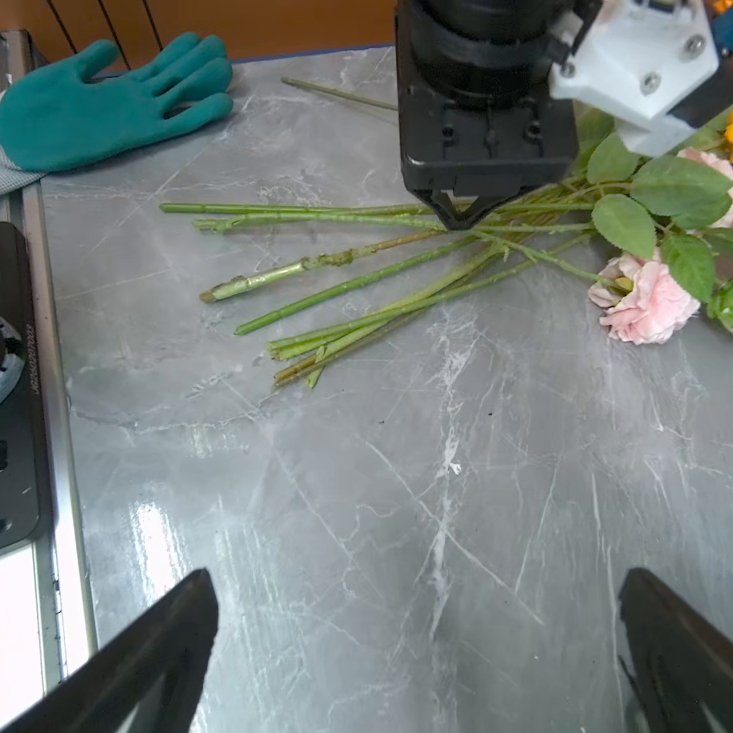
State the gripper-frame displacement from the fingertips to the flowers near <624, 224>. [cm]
14.5 centimetres to the right, 3.6 centimetres up and 24.4 centimetres forward to reach the flowers near <624, 224>.
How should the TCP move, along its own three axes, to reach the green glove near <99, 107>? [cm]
In the gripper frame, the offset from the fingertips to the green glove near <99, 107> is 25.4 centimetres to the left, 10.7 centimetres up and 30.4 centimetres forward.
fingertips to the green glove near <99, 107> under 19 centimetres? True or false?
false
